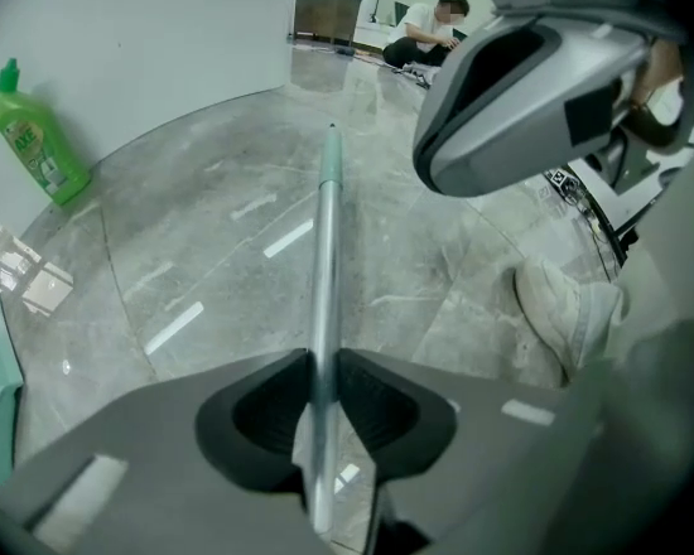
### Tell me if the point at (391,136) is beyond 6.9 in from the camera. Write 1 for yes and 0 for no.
1

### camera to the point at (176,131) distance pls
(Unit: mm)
around 192 mm

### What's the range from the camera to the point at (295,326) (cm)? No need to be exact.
around 14 cm

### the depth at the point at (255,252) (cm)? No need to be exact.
around 15 cm

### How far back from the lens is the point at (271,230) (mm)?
around 167 mm

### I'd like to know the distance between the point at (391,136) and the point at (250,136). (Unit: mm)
around 257 mm

